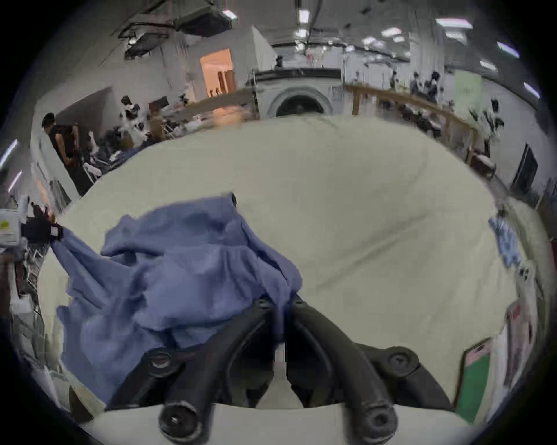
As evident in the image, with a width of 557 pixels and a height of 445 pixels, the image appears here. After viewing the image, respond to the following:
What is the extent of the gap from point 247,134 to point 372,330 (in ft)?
1.967

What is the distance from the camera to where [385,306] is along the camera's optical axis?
0.436 feet

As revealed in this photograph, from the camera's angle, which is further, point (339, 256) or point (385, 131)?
point (385, 131)

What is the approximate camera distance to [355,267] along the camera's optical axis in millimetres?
168

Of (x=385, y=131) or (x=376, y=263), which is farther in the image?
(x=385, y=131)

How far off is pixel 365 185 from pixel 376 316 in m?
0.212

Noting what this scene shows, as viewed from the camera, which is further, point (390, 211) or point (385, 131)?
point (385, 131)

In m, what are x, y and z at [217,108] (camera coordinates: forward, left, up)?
(1.105, 0.514, 0.954)

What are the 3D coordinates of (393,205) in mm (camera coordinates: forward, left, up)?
(222, -185, 27)

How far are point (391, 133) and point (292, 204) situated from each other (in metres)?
0.557

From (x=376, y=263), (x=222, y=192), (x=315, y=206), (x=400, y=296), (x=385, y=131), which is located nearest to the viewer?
(x=400, y=296)

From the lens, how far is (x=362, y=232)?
0.197m

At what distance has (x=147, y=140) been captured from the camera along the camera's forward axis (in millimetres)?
2408

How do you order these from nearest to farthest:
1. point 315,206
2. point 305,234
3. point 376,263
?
point 376,263 → point 305,234 → point 315,206

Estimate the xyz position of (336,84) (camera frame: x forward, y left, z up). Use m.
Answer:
(0.788, -0.383, 0.906)

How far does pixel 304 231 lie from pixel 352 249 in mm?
63

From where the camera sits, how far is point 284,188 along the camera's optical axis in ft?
0.887

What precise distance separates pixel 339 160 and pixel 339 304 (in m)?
0.288

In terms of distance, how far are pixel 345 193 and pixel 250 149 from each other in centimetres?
27.8

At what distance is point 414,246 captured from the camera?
17.0 centimetres

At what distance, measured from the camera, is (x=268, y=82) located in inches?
32.40

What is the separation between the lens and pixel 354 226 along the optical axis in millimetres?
205

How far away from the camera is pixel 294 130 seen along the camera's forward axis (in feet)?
1.591
